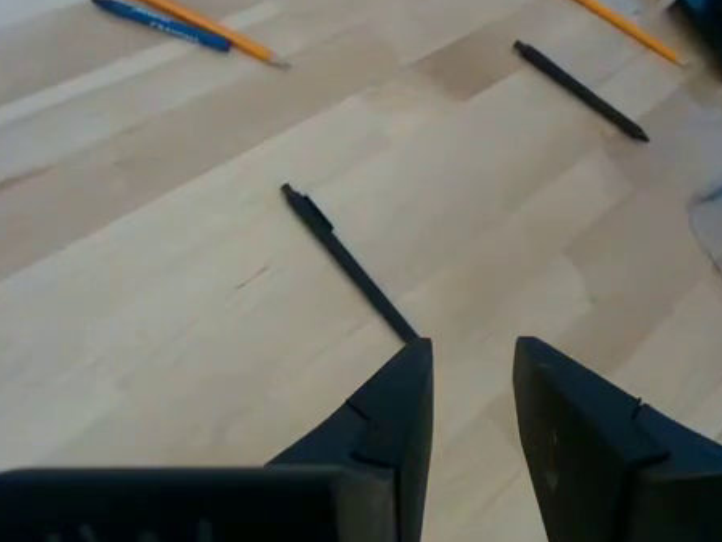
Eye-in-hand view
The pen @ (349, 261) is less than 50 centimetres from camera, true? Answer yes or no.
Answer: Yes.
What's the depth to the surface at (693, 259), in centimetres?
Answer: 41.6 centimetres.
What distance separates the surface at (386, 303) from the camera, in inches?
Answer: 13.6 inches.
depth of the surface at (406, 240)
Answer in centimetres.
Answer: 36.6 centimetres.
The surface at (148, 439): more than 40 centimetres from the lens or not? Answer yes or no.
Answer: No.
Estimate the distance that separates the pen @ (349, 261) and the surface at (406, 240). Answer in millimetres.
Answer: 45 millimetres.
